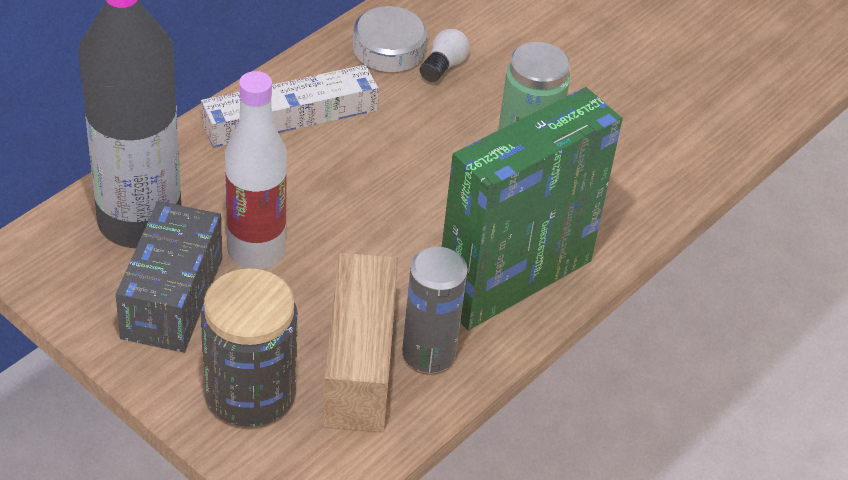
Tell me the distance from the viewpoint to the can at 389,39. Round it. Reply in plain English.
The camera is separated from the can at 389,39 by 1.9m.
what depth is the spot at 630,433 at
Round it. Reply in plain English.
The spot at 630,433 sits 2.5m from the camera.
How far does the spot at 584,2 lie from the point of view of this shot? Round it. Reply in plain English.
The spot at 584,2 lies at roughly 2.0m from the camera.
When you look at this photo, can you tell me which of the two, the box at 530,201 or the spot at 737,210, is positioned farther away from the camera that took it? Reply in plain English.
Between the box at 530,201 and the spot at 737,210, the object deeper in the scene is the spot at 737,210.
